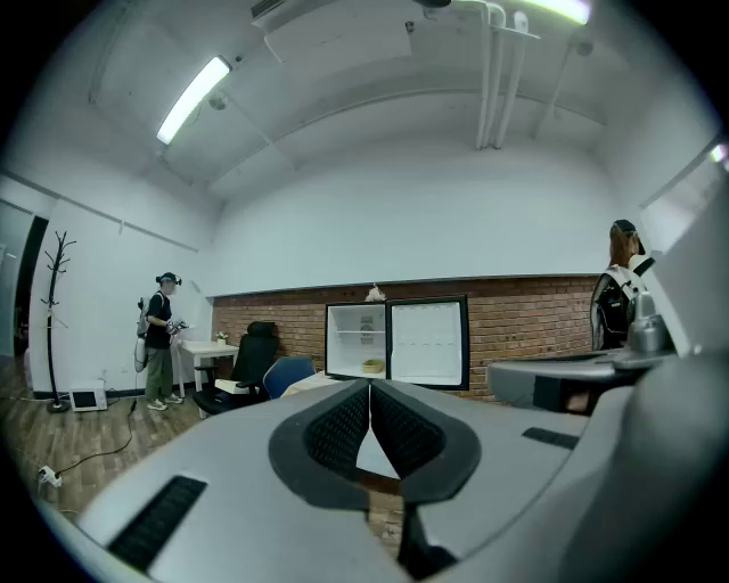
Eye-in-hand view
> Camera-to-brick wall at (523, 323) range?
1.1 metres
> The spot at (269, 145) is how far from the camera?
1.6 metres
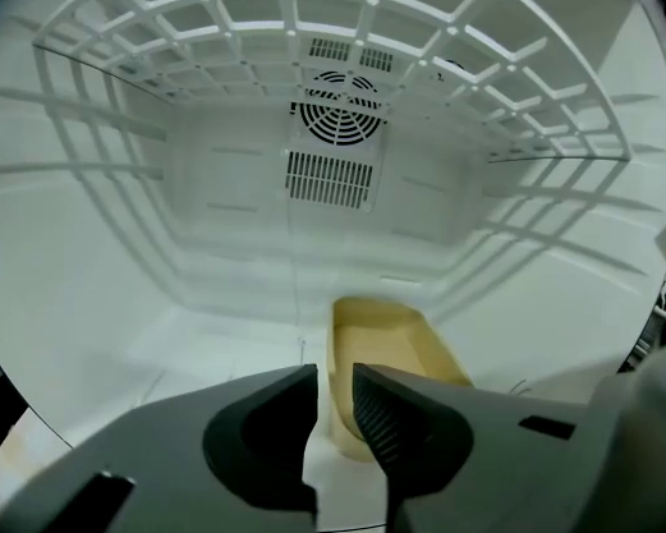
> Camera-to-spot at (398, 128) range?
0.2 metres
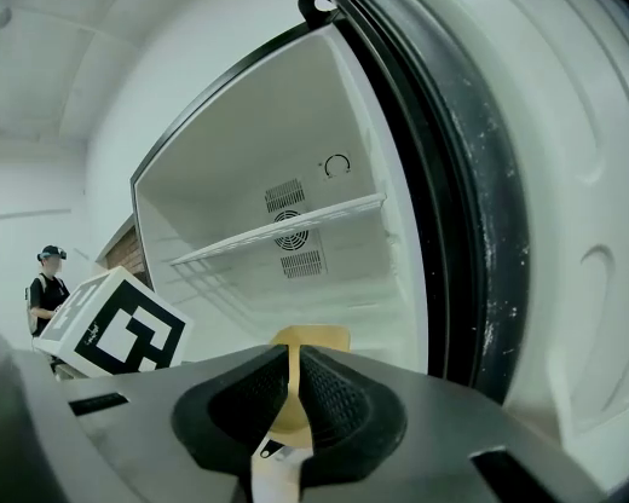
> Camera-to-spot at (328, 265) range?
0.4 metres
